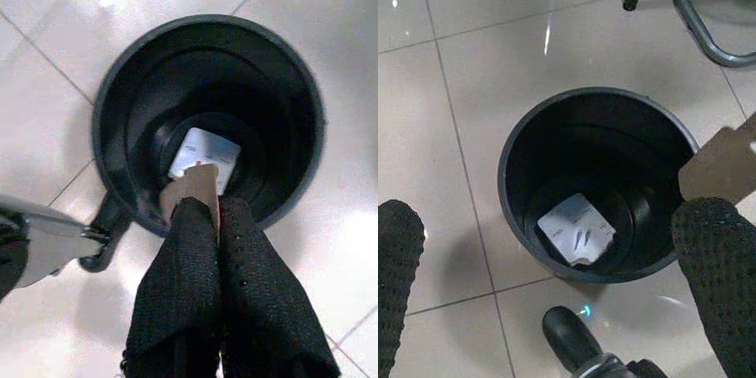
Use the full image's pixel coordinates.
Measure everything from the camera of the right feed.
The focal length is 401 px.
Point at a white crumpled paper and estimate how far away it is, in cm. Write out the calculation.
Pixel: (577, 230)
Edges: (556, 206), (600, 256)
Span in pixels = √((600 − 556)² + (256 − 206)²) = 67 px
True span ≈ 11.3 cm
Depth = focal length × true span ÷ span in pixels = 401 × 11.3 ÷ 67 = 67.6 cm
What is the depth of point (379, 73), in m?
0.82
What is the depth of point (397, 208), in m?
0.09
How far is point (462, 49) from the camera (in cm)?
83.7
